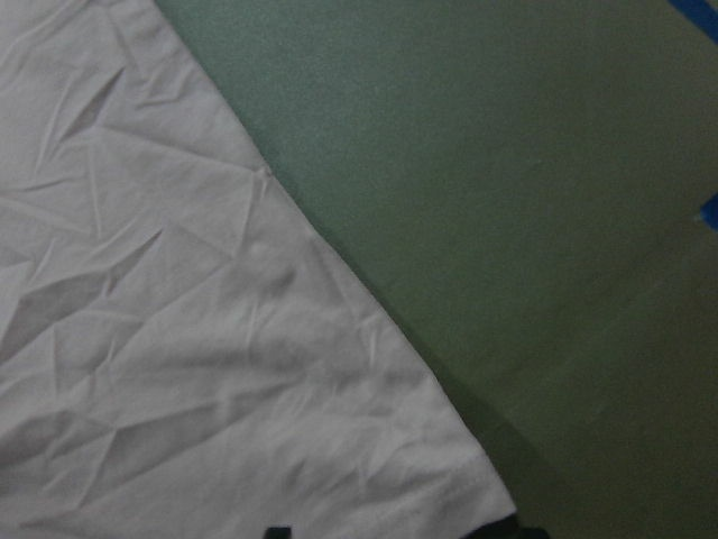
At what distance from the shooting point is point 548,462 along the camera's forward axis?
183 mm

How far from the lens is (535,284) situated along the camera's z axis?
0.20 m

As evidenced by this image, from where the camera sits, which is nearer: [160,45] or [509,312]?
[509,312]

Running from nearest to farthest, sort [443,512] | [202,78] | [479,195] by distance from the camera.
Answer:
[443,512] < [479,195] < [202,78]

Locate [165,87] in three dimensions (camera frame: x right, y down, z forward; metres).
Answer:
(-0.085, -0.079, 0.227)

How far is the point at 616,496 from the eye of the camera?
0.584ft

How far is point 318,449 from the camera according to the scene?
192 millimetres

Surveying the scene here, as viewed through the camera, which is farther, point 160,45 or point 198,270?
point 160,45

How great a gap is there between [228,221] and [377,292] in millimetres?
68

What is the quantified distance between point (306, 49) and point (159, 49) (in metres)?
0.07

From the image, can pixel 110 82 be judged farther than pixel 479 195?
Yes

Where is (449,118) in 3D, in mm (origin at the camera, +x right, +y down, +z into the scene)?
(36, -61, 212)

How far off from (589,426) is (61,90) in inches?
10.16

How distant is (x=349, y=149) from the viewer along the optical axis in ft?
0.70

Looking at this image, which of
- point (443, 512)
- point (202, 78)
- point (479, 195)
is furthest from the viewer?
point (202, 78)

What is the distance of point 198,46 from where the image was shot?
0.23 m

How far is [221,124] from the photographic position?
0.22 meters

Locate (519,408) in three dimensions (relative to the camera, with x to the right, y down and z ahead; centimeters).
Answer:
(5.8, 5.1, 18.7)

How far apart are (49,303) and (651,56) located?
26.2cm

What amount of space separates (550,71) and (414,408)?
145mm

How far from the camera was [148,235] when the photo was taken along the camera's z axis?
0.21m

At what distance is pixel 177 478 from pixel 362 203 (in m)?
0.13

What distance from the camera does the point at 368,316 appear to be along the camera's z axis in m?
0.20
